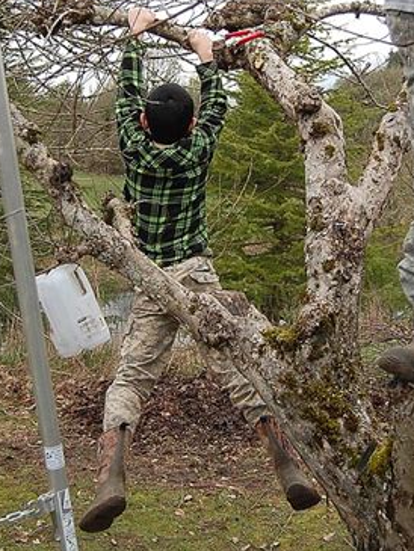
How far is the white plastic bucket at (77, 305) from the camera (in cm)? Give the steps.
Edges: (54, 267), (87, 352)
True size ≈ 33.5 cm
Size in pixels = √((87 - 54)² + (352 - 267)²) = 91 px
Focal length ≈ 990 px
Depth = focal length · true size / size in pixels = 990 · 33.5 / 91 = 364.5 cm
